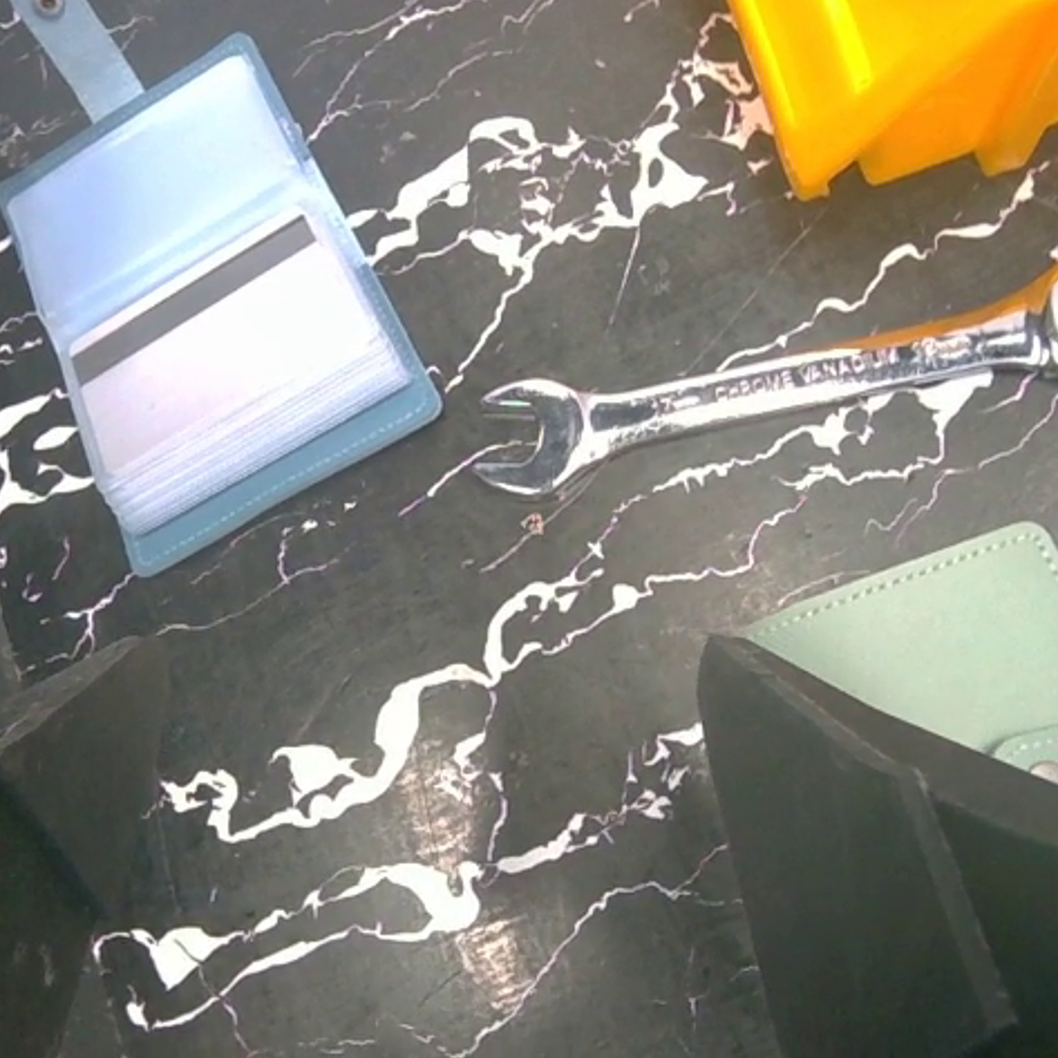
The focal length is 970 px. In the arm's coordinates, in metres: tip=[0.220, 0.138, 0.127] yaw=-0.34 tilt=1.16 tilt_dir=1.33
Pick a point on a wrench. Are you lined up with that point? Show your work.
Wrench: pixel (1043, 332)
Spot straight below the gripper: (508, 714)
Gap right in the image ≈ 0.142 m
Gap up in the image ≈ 0.091 m
Image right, in the arm's axes = (cos(yaw), sin(yaw)) = (cos(-0.34), sin(-0.34)) = (0.943, -0.333)
Image up, in the arm's axes = (-sin(yaw), cos(yaw)) = (0.333, 0.943)
Move = gap right * image right + gap up * image up = 0.142 * (0.943, -0.333) + 0.091 * (0.333, 0.943) = (0.164, 0.039) m
Target = tip + move = (0.220, 0.138) + (0.164, 0.039) = (0.384, 0.177) m
Length of the move = sqrt(0.164^2 + 0.039^2) = 0.169 m
Lined up (within 0.02 m)? 0.169 >= 0.02, so no
